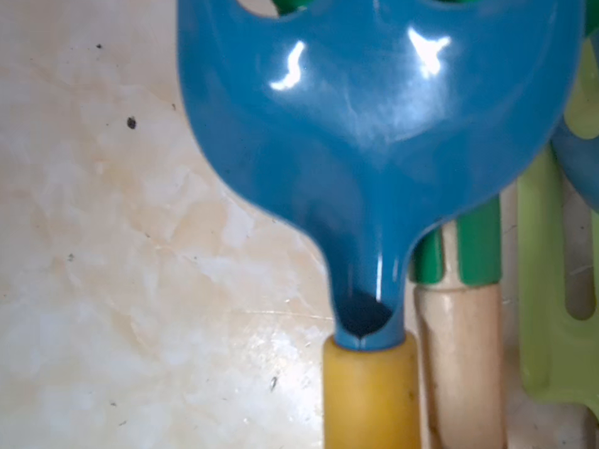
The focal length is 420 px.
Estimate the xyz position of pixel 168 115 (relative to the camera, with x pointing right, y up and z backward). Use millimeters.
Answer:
(-52, 43, -207)

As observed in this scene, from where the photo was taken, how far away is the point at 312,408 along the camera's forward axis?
0.169 metres

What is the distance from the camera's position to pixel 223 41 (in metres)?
0.076

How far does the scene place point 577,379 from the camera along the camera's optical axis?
0.396 ft

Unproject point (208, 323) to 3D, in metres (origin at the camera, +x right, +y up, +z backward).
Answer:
(-0.035, -0.039, -0.190)

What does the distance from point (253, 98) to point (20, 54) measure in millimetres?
205

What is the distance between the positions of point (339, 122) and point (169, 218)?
0.145m

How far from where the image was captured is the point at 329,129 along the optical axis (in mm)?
71

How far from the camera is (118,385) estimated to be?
7.98 inches

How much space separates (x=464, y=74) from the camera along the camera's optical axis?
6.2 centimetres

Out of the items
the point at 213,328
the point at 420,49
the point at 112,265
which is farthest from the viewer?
the point at 112,265

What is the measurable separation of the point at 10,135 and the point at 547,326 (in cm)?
24.4

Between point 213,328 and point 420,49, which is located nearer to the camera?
point 420,49

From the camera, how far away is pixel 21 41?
0.239 m

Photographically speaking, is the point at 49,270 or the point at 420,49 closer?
the point at 420,49

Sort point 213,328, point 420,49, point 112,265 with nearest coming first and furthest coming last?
point 420,49, point 213,328, point 112,265

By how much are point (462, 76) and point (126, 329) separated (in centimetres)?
18.2

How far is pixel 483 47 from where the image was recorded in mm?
61

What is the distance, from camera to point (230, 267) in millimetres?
189

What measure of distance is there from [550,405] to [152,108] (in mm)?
201

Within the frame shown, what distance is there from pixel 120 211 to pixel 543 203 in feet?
0.579

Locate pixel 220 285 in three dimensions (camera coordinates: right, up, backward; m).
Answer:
(-0.030, -0.024, -0.190)

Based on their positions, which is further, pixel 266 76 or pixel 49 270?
pixel 49 270
